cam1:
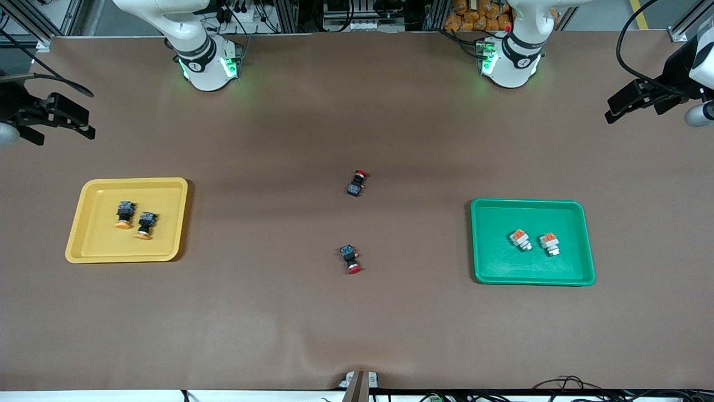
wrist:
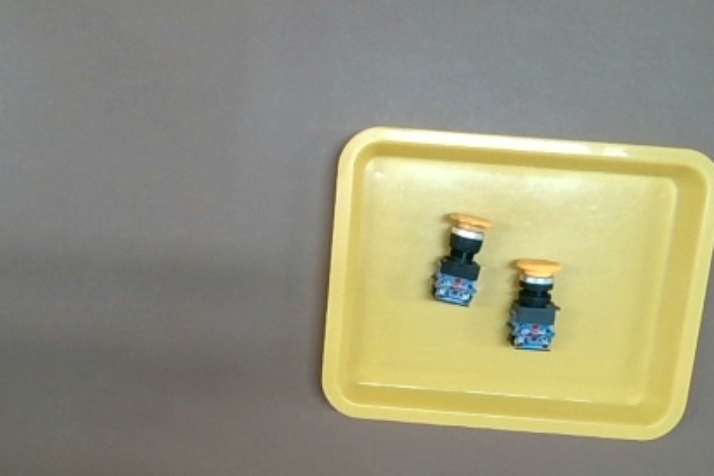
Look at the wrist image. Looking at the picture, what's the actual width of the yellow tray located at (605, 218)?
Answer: 33.7 centimeters
